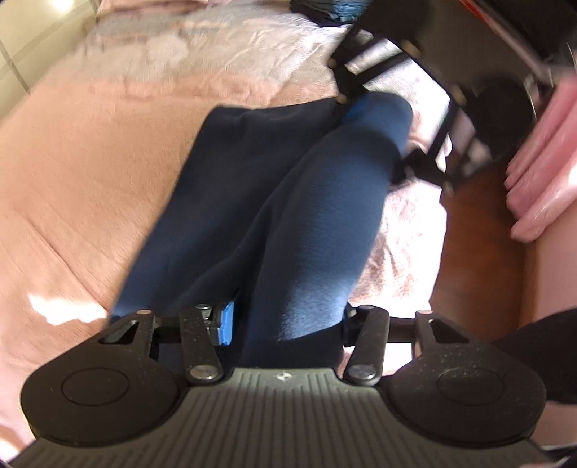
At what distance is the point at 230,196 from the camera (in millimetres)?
246

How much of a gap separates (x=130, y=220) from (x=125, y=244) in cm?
3.0

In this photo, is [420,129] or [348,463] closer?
[348,463]

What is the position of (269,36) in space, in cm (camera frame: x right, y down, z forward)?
(-3.5, -38.3, 40.8)

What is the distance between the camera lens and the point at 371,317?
0.09 m

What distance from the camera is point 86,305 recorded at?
0.785 feet

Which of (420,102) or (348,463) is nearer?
(348,463)

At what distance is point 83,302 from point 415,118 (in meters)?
0.46

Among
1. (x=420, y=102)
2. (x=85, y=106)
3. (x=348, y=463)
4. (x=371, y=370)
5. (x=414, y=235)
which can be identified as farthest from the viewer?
(x=85, y=106)

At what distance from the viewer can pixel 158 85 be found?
39.5 cm

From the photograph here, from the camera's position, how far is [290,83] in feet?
1.08

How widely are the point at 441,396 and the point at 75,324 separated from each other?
0.34m

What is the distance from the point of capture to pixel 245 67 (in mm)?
361

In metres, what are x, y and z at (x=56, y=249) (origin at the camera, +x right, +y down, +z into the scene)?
(-0.326, 0.017, 0.274)

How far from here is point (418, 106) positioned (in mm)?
300

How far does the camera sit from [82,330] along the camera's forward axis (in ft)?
0.74

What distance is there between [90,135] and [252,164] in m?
0.37
